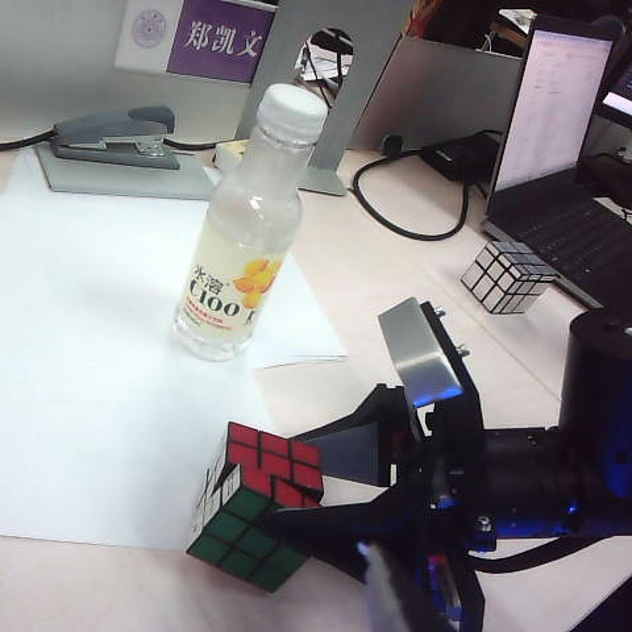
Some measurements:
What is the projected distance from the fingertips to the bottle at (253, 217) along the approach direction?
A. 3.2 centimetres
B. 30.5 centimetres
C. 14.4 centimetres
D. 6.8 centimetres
B
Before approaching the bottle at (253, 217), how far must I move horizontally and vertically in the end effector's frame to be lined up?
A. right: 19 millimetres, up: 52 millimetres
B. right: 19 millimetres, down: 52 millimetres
B
